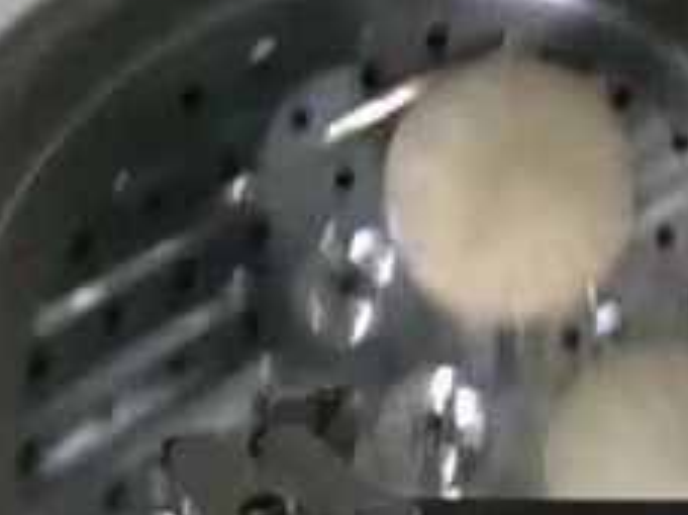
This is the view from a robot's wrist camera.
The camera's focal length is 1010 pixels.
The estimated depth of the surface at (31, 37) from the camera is 247 millimetres.
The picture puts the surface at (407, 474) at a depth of 313 millimetres.
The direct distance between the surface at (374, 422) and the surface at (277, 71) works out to 111 millimetres.
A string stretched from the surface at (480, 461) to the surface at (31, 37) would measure 176 millimetres.
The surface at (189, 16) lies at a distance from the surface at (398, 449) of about 144 millimetres.
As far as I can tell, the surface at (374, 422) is 313 millimetres from the camera.
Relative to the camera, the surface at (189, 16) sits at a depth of 302 millimetres.
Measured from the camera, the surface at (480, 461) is 314 millimetres away.
